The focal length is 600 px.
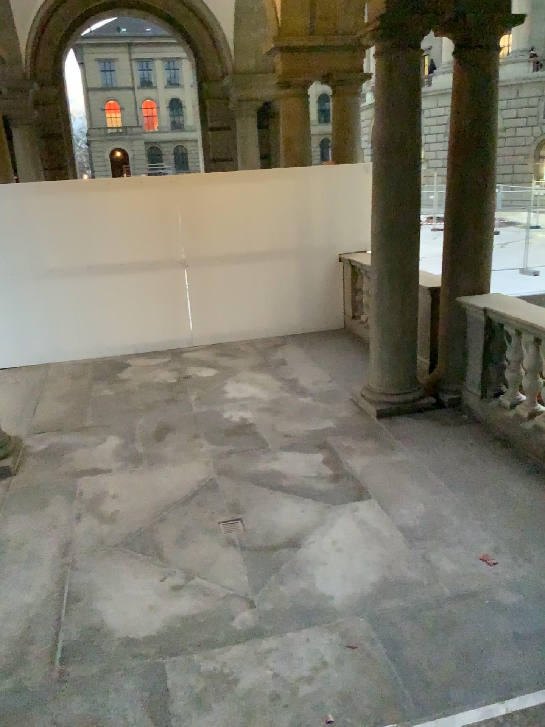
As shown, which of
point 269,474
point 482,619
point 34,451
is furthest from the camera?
point 34,451

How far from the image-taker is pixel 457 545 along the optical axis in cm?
348

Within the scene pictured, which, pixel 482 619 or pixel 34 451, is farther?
pixel 34 451

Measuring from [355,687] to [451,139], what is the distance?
411 cm

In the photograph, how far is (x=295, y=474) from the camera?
4.43m

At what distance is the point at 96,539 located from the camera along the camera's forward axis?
3746mm

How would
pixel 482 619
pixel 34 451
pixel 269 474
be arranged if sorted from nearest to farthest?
pixel 482 619, pixel 269 474, pixel 34 451

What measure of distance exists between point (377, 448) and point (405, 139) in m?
2.45

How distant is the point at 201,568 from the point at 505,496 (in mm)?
2017

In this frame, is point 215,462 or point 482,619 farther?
point 215,462

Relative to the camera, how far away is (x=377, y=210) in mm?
4941

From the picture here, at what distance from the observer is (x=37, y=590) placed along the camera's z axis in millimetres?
3311

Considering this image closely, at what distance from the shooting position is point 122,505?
162 inches

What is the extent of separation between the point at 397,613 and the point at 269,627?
0.64 m

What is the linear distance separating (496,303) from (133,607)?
11.5ft

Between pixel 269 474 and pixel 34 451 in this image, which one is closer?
pixel 269 474

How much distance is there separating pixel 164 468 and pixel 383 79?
3452 millimetres

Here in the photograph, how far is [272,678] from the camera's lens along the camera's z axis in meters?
2.66

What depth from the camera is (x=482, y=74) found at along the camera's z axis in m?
4.73

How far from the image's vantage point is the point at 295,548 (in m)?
3.57

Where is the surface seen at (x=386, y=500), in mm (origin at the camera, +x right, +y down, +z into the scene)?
(761, 957, 3996)

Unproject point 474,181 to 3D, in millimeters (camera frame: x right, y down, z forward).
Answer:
(1661, -1423, 4934)

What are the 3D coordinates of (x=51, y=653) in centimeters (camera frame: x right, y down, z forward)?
(-105, 142, 287)
